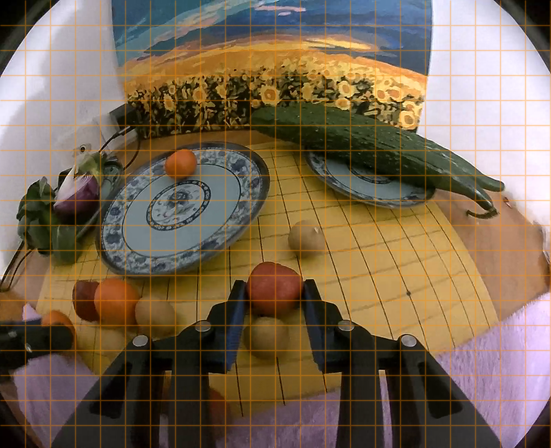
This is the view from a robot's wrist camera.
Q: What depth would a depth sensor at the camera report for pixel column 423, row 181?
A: around 16.4 cm
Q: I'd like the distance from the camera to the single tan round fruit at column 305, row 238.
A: around 13.3 cm
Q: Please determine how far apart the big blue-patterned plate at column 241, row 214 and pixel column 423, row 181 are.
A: around 17.2 cm
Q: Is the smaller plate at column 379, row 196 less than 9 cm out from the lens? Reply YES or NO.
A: NO
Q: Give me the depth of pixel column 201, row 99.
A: around 26.8 cm
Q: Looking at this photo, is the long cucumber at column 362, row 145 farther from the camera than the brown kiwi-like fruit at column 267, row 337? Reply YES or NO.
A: YES
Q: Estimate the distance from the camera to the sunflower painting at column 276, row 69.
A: around 22.1 cm
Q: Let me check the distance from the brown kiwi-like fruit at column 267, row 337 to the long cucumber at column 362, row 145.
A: around 17.0 cm
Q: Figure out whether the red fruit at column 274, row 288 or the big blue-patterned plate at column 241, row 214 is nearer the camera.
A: the red fruit
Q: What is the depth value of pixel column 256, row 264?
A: around 14.5 cm
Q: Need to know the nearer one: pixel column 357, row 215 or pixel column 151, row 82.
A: pixel column 357, row 215
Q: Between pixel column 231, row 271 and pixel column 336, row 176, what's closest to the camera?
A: pixel column 231, row 271
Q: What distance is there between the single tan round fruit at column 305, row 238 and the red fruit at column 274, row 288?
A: around 4.3 cm
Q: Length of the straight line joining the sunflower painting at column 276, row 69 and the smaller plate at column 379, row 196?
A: around 21.1 cm
